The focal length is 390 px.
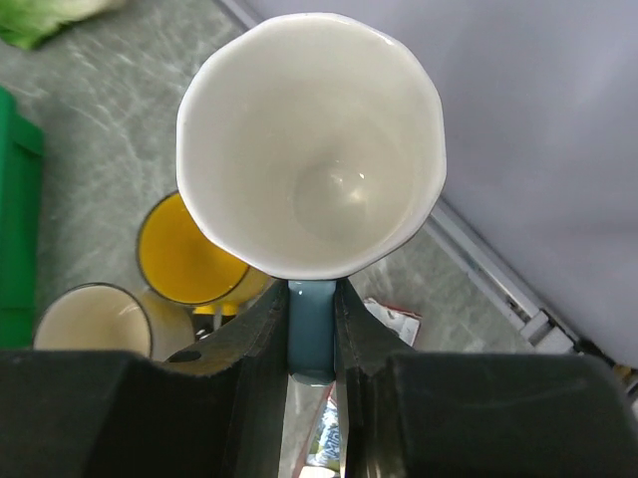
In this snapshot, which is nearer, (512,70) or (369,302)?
(512,70)

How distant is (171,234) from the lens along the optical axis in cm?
31.2

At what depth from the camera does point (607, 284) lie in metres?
0.284

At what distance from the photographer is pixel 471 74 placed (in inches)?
9.67

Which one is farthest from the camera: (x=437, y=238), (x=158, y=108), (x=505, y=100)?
(x=158, y=108)

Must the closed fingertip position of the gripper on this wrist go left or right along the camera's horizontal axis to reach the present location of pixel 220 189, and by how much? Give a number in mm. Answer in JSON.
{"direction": "left", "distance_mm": 29}

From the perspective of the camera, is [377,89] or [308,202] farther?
[308,202]

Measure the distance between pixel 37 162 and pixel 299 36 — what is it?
383 millimetres

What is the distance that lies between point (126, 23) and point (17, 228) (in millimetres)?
244

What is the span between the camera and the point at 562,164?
0.237 metres

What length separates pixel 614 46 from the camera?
165mm

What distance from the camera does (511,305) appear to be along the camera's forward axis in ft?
1.182

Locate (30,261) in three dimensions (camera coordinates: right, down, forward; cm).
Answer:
(-27.9, 2.3, 36.5)

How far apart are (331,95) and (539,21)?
0.122m

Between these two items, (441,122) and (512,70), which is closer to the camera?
(441,122)

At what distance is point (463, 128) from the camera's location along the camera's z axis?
293mm

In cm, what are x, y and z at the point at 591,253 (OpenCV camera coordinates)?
(18.7, 1.2, 27.4)

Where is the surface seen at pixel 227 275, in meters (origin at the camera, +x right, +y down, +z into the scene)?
(-0.089, 0.035, 0.352)

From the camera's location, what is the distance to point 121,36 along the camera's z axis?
419 mm

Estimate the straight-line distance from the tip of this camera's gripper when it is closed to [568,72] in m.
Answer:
0.164

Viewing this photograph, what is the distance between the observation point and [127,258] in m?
0.370

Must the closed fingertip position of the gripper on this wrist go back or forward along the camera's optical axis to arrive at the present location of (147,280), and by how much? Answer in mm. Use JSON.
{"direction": "forward", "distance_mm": 126}

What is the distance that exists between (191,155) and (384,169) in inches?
2.77

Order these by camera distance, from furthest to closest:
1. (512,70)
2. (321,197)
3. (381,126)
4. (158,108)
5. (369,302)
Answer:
(158,108)
(369,302)
(512,70)
(321,197)
(381,126)

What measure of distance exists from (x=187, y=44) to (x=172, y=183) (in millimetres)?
155

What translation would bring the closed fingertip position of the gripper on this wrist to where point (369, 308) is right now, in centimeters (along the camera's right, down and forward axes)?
(3.9, 3.8, 16.1)

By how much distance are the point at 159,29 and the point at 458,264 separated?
0.394 meters
